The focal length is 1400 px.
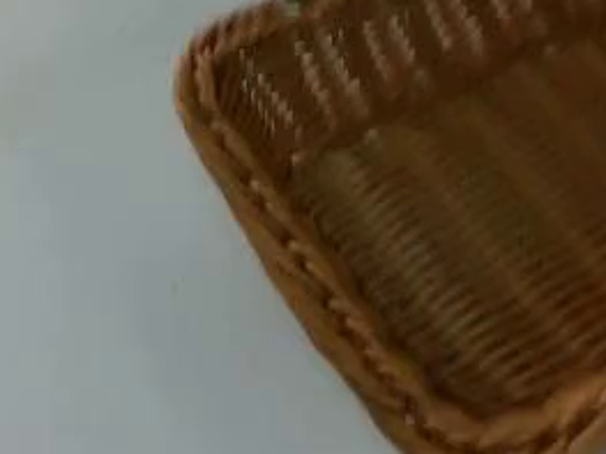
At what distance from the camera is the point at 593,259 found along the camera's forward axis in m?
0.485

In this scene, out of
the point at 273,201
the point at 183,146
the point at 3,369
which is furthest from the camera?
the point at 183,146

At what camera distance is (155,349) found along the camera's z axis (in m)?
0.489

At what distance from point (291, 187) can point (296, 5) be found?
0.066 metres

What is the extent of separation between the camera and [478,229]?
1.622 feet

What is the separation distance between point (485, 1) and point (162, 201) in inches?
5.57

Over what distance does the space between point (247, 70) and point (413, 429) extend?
0.151m

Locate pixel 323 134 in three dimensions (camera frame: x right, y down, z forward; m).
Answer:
(0.008, -0.034, 0.519)

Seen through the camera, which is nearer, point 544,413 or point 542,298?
point 544,413

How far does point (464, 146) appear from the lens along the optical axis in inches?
20.34

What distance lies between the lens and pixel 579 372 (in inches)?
18.18

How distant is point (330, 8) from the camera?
0.495 metres

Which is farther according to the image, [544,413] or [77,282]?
[77,282]

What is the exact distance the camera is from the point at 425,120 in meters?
0.525

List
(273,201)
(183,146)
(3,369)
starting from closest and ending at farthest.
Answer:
1. (273,201)
2. (3,369)
3. (183,146)

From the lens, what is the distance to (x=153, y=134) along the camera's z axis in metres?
0.547

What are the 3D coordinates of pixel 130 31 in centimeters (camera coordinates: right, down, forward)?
(-7.2, -8.2, 58.1)

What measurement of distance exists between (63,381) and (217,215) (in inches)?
3.41

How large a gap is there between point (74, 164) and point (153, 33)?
7.3 cm

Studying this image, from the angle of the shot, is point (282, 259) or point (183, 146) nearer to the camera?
point (282, 259)

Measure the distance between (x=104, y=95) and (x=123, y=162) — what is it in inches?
1.43

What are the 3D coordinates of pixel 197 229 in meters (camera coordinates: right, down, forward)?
(-0.039, 0.001, 0.519)

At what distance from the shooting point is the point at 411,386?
40.8 cm
